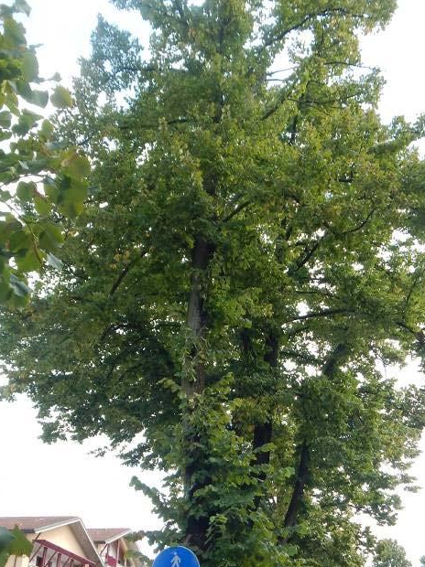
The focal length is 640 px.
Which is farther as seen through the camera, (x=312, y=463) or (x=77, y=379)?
(x=312, y=463)

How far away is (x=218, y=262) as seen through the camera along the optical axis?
10.9 m

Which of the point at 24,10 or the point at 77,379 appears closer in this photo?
the point at 24,10

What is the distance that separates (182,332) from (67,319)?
2.11 meters

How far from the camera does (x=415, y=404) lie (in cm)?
1694

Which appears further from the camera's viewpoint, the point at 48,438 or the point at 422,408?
the point at 422,408

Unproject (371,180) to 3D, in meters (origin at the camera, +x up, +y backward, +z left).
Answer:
(1.65, -10.51, -2.57)

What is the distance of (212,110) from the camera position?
11.3 m

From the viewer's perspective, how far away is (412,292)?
12.0 m

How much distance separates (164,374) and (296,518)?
650 cm

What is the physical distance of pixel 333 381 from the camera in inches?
562

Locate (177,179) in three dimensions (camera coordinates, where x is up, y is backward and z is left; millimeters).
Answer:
(1630, -10421, 554)

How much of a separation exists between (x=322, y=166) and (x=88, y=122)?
4213mm

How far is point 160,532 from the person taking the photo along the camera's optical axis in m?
8.77

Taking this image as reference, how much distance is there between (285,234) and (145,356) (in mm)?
3658

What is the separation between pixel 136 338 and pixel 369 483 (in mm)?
9430

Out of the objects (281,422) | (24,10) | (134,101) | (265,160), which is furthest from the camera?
(281,422)

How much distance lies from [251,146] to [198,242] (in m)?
1.87

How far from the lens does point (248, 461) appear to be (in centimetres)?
878

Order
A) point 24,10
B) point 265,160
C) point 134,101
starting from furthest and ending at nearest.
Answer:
1. point 134,101
2. point 265,160
3. point 24,10

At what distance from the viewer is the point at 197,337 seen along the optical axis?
395 inches

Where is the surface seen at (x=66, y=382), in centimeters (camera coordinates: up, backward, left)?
(-198, -1269, 289)

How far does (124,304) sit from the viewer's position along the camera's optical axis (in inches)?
451
